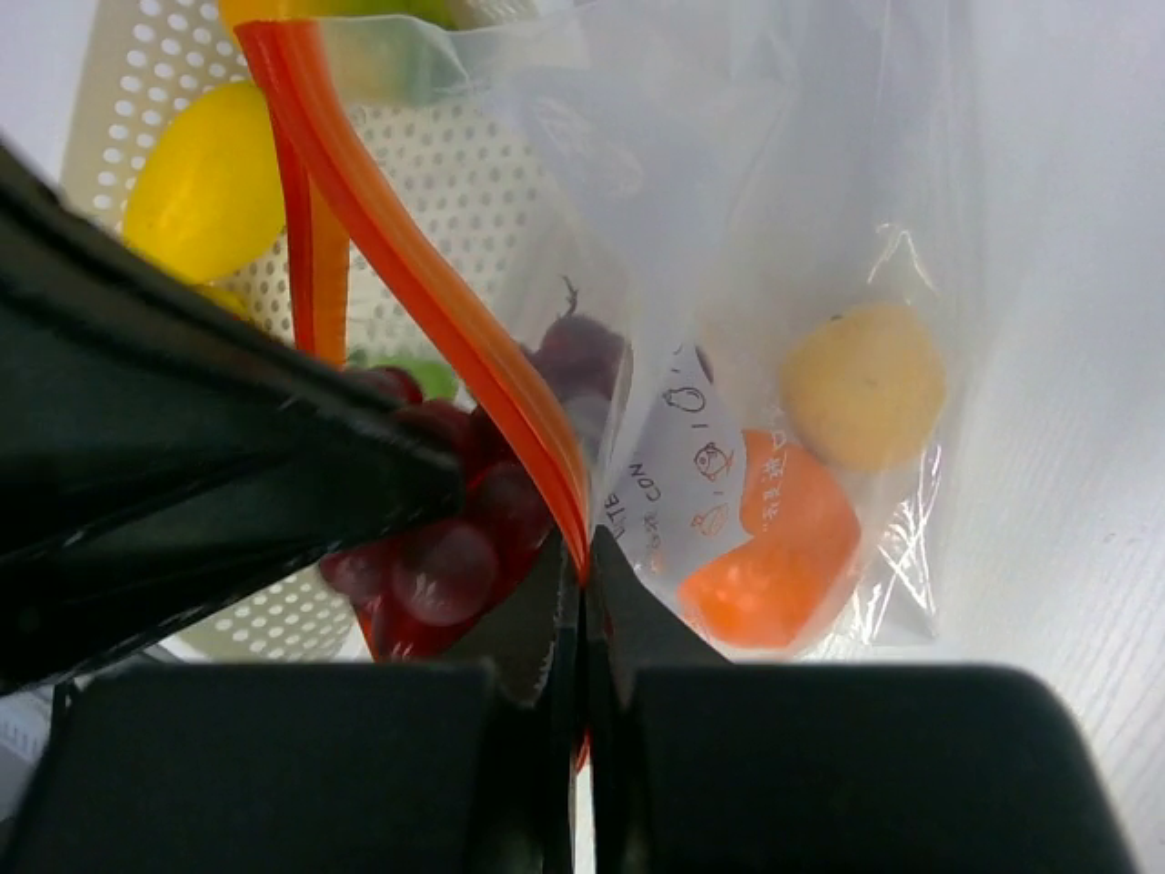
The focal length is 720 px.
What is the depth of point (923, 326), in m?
0.286
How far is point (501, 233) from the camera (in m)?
0.342
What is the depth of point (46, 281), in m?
0.096
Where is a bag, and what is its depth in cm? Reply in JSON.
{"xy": [674, 226], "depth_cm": 30.5}
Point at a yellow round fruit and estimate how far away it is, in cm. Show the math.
Position in the image: (863, 381)
Opposite edges: (794, 428), (939, 355)
Size in the image = √((939 − 794)² + (428 − 355)²) = 162 px
Physical size ≈ 6.4 cm
Distance = focal length × physical size / size in the image = 720 × 6.4 / 162 = 28.4 cm
